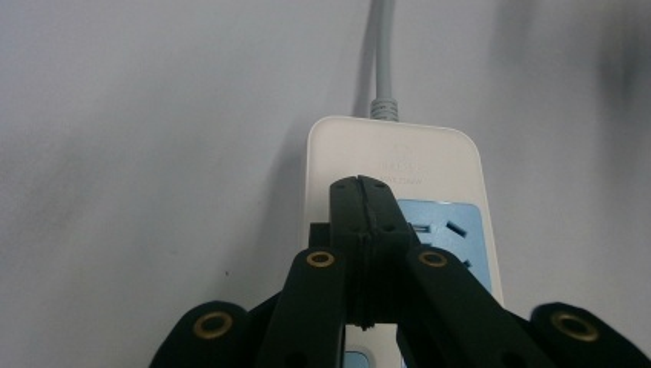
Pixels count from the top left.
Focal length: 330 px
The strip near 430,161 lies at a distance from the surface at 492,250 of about 4 cm.
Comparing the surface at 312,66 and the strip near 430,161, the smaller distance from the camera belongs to the strip near 430,161.
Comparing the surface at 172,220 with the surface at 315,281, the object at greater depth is the surface at 172,220.
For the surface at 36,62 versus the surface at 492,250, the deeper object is the surface at 36,62.
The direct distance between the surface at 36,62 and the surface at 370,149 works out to 15 cm.
